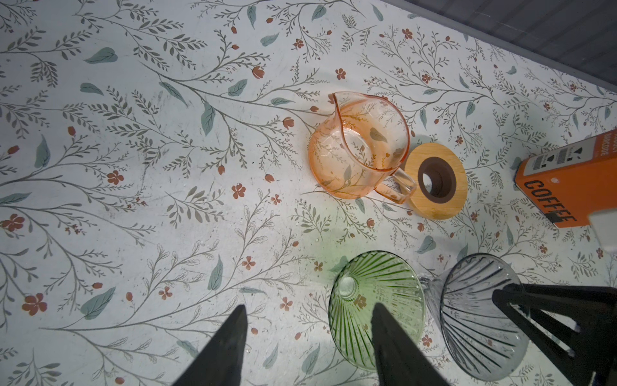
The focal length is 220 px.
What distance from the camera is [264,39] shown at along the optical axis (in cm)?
29.6

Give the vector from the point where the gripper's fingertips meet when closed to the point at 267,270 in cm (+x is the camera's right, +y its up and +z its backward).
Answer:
(-4.7, -3.3, -15.9)

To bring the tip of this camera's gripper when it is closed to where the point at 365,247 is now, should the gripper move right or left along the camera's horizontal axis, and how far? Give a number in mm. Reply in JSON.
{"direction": "right", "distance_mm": 76}

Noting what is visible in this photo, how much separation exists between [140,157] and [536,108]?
63.1 centimetres

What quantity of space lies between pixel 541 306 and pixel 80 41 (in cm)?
54.1

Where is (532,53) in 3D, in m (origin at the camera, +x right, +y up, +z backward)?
(0.437, 0.255, -0.423)

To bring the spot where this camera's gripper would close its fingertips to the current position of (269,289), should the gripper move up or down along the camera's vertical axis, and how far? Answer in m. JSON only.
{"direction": "down", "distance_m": 0.053}

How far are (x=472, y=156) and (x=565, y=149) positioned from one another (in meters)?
0.115

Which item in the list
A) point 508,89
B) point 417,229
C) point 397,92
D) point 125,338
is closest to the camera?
point 125,338

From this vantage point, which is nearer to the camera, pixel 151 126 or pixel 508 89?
pixel 151 126

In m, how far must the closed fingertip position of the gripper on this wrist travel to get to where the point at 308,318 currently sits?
0.184

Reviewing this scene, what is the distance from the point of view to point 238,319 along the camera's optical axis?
84 mm

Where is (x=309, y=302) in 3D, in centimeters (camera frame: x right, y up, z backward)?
(0.1, -12.2, -25.9)

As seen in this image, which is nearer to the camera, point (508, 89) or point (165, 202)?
point (165, 202)

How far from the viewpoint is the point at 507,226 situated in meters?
0.340

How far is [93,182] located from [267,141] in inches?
7.39

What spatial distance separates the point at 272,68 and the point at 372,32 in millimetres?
173

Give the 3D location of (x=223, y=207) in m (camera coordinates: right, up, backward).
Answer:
(-0.099, -0.015, -0.253)

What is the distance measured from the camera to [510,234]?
0.340m

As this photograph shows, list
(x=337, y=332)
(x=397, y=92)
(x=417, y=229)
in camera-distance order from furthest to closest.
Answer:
(x=397, y=92) > (x=417, y=229) > (x=337, y=332)

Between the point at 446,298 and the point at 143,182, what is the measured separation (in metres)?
0.393

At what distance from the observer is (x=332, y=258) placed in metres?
0.273

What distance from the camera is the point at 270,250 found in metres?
0.258

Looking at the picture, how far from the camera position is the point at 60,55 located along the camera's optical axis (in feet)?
0.783

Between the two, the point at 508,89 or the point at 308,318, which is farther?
the point at 508,89

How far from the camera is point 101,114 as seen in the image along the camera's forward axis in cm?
23.9

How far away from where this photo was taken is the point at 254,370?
0.235 meters
